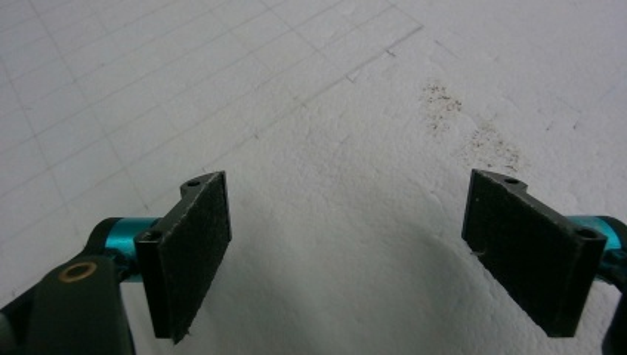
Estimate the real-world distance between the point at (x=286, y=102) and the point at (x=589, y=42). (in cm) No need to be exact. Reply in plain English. Best guess: 14 cm.
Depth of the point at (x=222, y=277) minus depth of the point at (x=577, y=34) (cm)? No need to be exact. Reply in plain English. Around -4 cm, I think.
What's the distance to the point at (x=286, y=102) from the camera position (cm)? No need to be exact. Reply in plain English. I'd say 13 cm.
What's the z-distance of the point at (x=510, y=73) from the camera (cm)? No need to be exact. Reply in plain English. About 14 cm from the camera.
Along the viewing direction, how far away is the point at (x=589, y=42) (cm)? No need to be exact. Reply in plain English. Somewhere near 14 cm.
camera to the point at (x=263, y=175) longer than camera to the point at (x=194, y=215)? Yep.
